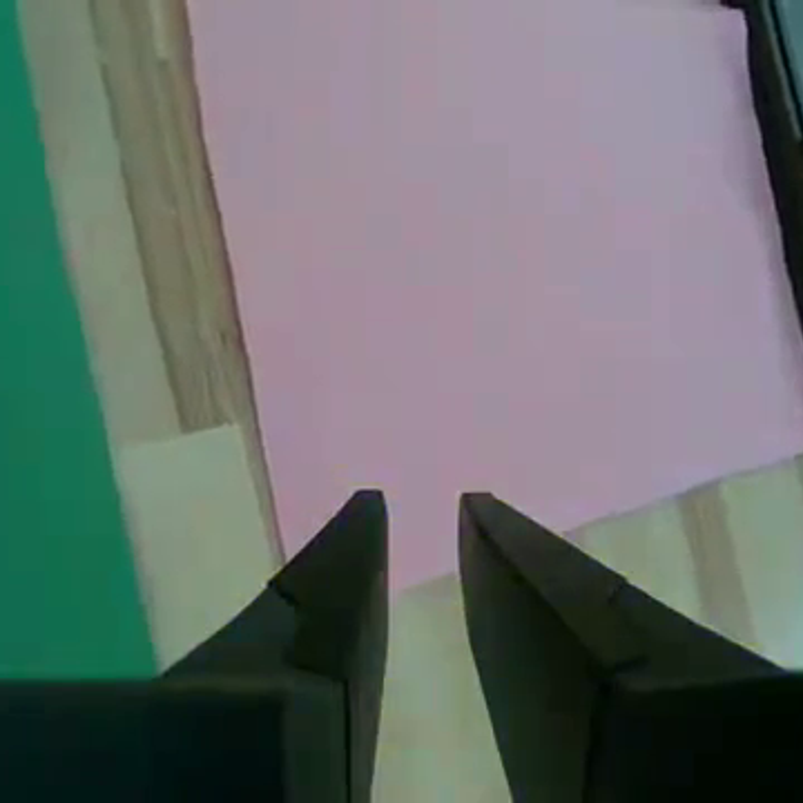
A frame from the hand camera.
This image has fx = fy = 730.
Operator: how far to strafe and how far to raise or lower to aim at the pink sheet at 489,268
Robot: right: 4 centimeters, up: 1 centimeter
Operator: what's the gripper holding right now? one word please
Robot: nothing
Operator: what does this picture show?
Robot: a dark gripper's two fingers are open over a light wooden surface with a pink sheet, a green area on the left and part of a black object at the top right.
